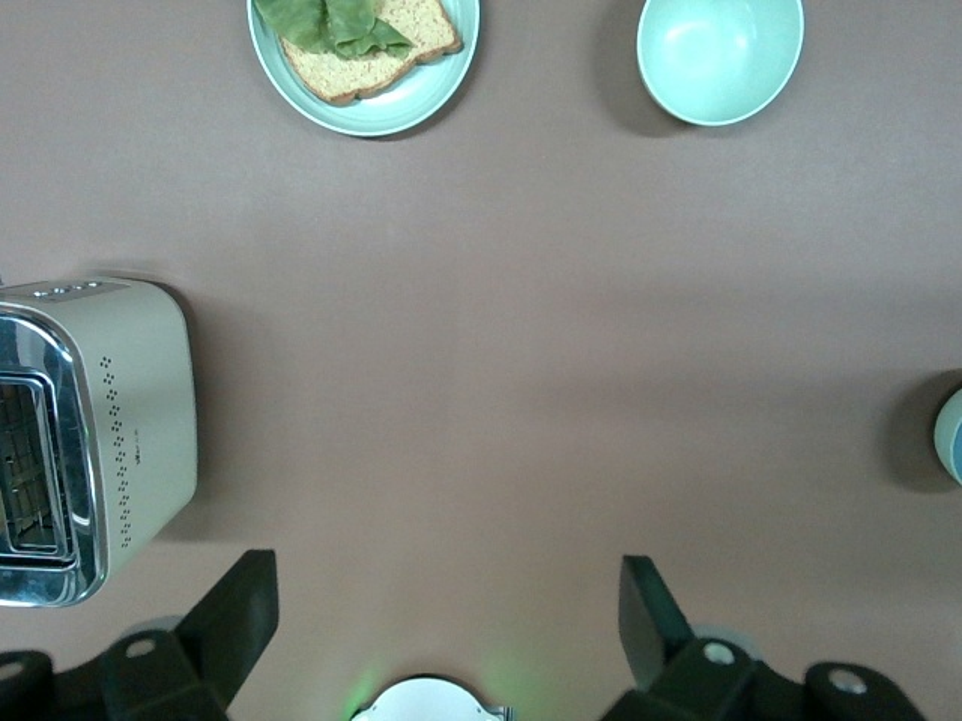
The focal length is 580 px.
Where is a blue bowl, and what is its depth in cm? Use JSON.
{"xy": [716, 59], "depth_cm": 51.7}
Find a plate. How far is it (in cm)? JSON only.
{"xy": [429, 86], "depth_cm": 52.5}
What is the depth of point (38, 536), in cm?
46.0
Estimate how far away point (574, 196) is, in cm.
55.6
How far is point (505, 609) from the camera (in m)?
0.67
